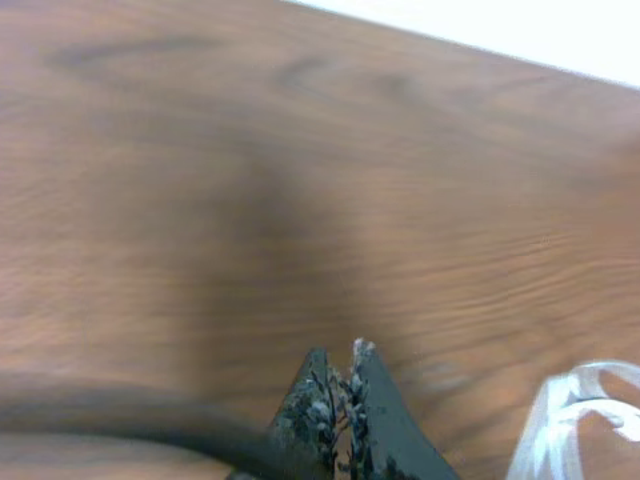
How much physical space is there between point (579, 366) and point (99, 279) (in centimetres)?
31.7

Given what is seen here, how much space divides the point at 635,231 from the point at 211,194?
384 millimetres

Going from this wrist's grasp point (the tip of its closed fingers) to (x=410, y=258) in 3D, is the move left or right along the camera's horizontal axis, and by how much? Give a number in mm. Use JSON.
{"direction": "right", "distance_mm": 58}

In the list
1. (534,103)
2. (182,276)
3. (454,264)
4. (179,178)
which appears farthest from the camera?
(534,103)

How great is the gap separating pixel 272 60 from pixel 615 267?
332 mm

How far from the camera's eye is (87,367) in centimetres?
20.3

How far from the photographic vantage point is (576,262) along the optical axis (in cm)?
34.7

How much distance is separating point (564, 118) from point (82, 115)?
42.8 cm

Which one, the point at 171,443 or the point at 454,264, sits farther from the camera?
the point at 454,264

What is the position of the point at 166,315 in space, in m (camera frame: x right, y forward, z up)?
(-0.079, 0.224, -0.039)

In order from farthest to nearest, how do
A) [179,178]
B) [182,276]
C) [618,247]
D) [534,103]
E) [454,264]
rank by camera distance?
[534,103], [618,247], [454,264], [179,178], [182,276]

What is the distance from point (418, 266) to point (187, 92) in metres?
0.191

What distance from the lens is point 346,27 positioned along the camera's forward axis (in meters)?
0.367

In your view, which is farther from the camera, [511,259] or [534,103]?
[534,103]

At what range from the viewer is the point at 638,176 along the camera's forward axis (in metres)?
0.432

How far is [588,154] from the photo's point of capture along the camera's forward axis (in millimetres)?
418

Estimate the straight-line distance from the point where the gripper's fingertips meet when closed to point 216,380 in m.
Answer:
0.141

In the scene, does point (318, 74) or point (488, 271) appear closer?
point (488, 271)

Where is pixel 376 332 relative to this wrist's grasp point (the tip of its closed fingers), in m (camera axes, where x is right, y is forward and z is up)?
(0.032, 0.165, -0.021)

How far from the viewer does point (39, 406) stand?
0.628ft

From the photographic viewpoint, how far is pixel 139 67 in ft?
0.918

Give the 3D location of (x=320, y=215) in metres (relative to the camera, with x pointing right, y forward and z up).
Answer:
(0.001, 0.281, 0.016)

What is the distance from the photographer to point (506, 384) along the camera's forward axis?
27.6cm

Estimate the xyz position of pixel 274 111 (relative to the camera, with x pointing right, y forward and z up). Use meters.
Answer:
(-0.032, 0.303, 0.090)

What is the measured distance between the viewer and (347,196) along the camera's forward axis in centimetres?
29.4

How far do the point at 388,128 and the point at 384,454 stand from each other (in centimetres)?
30.6

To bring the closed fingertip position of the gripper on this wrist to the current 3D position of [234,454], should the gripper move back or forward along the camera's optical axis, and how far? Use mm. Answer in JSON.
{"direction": "forward", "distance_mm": 113}
